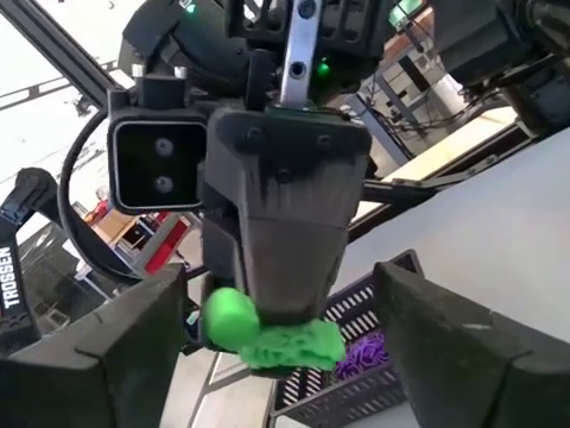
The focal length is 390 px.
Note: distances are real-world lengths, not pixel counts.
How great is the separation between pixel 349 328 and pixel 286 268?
0.296m

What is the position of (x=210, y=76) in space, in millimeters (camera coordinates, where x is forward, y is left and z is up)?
(200, 39, 72)

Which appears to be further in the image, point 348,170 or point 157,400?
point 348,170

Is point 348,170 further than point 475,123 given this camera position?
No

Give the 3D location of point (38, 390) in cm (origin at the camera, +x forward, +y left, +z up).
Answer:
(4.0, 2.7, -1.9)

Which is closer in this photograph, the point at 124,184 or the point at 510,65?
the point at 124,184

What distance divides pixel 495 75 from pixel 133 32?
13.51 inches

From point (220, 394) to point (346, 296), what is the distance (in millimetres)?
2050

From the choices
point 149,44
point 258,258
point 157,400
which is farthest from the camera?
point 149,44

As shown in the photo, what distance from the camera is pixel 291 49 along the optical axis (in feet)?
0.430

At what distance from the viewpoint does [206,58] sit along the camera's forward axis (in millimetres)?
199

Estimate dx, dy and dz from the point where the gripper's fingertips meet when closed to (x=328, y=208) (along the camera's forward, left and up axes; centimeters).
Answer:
(0.4, -1.2, 1.9)

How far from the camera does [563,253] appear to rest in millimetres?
301

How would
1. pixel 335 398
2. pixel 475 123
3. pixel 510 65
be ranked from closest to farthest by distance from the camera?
pixel 335 398 < pixel 510 65 < pixel 475 123

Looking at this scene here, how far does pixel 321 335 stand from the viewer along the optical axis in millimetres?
93

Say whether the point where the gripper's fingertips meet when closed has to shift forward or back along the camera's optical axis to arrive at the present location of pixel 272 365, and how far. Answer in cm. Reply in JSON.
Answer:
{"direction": "back", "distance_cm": 1.8}

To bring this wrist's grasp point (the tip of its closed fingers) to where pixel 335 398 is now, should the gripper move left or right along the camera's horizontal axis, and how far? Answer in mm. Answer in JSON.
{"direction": "right", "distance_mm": 37}

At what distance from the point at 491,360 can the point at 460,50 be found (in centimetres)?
36.8

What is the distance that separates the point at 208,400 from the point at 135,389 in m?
2.387

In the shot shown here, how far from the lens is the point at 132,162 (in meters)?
0.161

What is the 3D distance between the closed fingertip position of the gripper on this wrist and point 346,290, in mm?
263

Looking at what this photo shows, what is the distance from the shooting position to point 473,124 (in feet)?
1.723

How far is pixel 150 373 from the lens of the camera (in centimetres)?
7.3

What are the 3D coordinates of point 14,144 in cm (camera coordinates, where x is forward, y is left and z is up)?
(320.6, 239.5, 61.7)

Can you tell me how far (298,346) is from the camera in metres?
0.091

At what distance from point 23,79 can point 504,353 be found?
408.3 cm

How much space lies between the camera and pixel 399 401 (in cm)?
30.0
